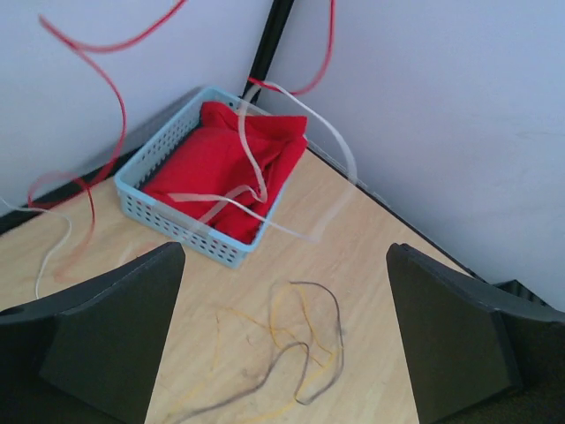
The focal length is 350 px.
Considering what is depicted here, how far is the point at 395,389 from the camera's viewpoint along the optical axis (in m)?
0.50

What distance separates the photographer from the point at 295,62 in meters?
0.74

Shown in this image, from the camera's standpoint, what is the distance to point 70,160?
50.8 cm

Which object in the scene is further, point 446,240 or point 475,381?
point 446,240

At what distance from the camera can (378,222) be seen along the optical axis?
2.304 feet

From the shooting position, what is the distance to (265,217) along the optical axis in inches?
19.96

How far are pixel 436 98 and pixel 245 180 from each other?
386 millimetres

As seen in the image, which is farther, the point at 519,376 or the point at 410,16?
the point at 410,16

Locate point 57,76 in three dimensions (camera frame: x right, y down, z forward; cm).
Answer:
(-26.4, -16.0, 40.1)

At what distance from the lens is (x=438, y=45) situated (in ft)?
1.90

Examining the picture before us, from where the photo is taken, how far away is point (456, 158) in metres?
0.67

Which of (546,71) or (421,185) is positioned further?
(421,185)

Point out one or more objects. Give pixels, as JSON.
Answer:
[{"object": "table wires", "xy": [305, 353]}]

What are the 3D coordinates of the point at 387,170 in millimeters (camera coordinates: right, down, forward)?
(230, -93, 764)

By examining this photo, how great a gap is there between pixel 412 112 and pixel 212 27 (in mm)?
398

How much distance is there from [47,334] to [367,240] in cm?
63.2

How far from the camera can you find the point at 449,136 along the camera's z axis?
0.65 m

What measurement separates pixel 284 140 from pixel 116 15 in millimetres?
299
